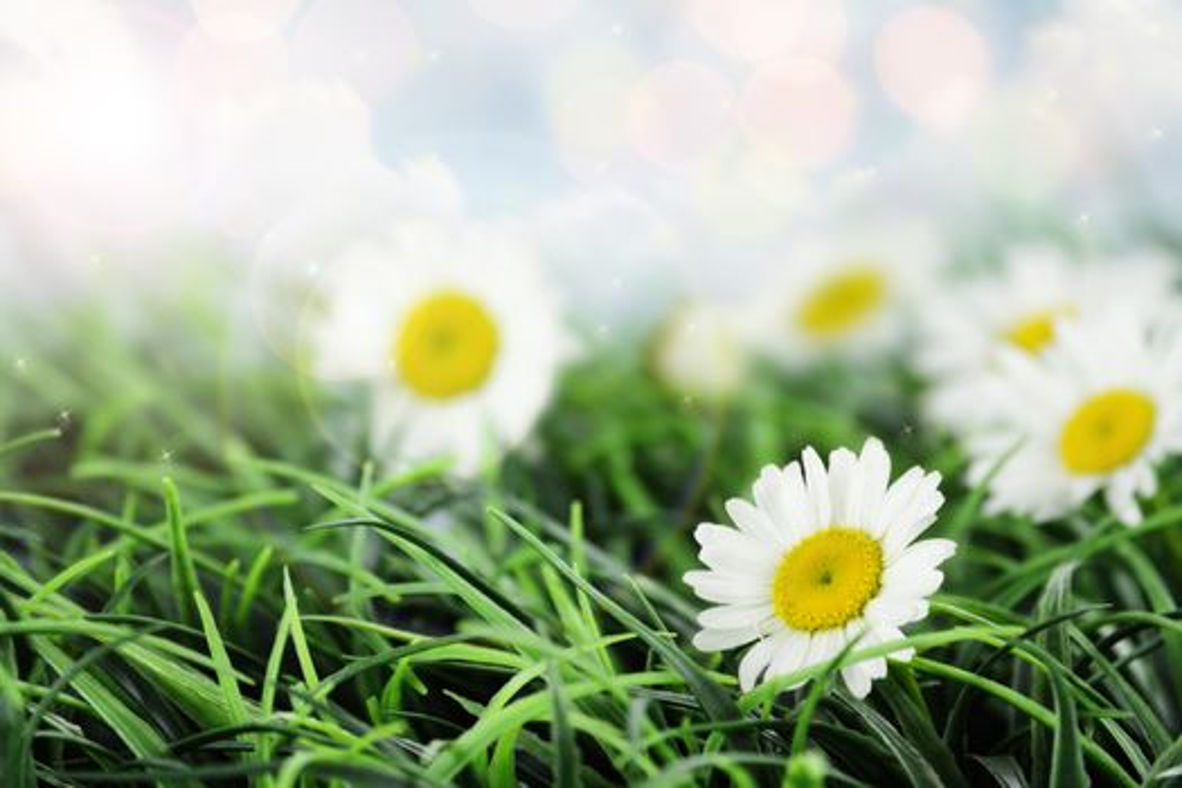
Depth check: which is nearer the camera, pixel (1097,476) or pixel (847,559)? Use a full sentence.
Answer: Out of pixel (1097,476) and pixel (847,559), closest to the camera is pixel (847,559).
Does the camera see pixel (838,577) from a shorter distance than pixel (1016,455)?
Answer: yes
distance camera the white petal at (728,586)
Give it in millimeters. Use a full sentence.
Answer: Looking through the camera, the white petal at (728,586) is about 408 mm away.
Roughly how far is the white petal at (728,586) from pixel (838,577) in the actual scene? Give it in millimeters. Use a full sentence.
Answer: The white petal at (728,586) and pixel (838,577) are 21 mm apart.
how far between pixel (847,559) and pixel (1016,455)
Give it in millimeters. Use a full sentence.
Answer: As the crow flies, pixel (847,559) to pixel (1016,455) is 191 mm.
